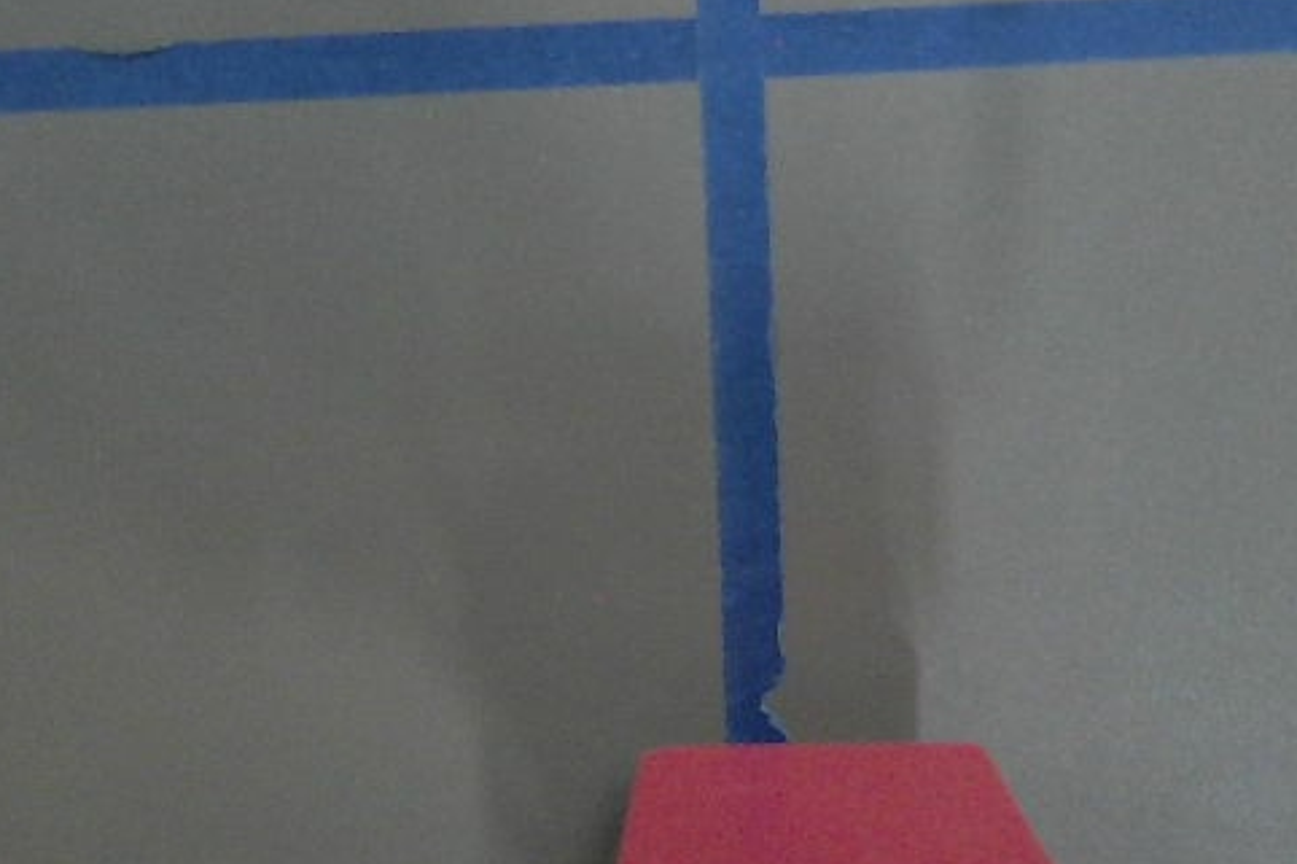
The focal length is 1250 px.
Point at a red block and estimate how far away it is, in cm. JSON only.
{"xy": [843, 824], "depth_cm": 15.4}
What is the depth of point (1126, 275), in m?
0.196
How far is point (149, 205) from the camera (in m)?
0.199
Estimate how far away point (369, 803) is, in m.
0.202
